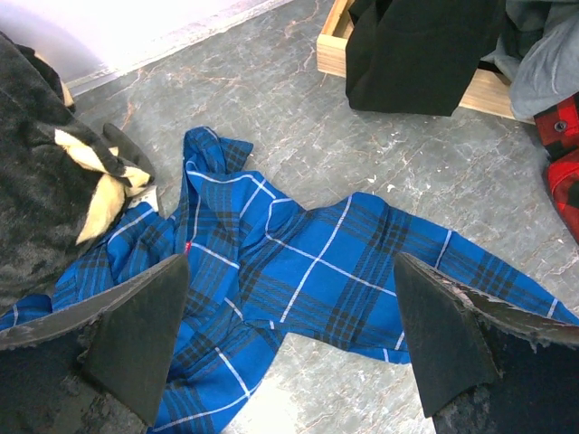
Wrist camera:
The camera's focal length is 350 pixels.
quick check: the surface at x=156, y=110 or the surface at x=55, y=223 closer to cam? the surface at x=55, y=223
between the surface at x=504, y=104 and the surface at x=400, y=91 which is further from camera the surface at x=504, y=104
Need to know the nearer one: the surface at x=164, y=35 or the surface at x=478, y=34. the surface at x=478, y=34
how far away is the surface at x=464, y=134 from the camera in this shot 0.451 m
